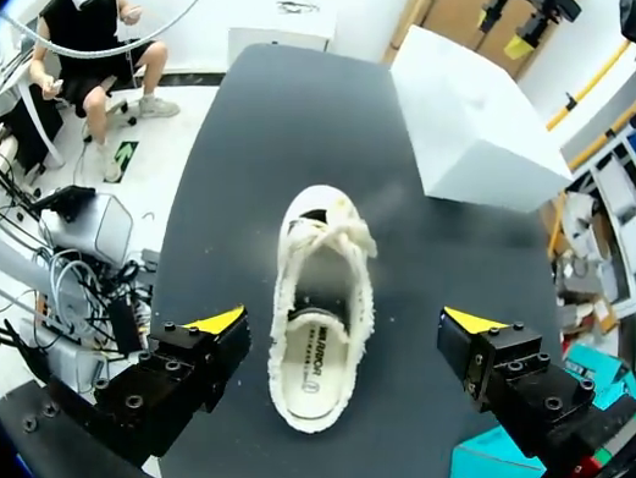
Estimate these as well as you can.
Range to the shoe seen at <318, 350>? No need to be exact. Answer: 23 cm
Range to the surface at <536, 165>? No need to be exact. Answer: 27 cm
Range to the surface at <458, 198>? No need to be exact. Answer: 38 cm
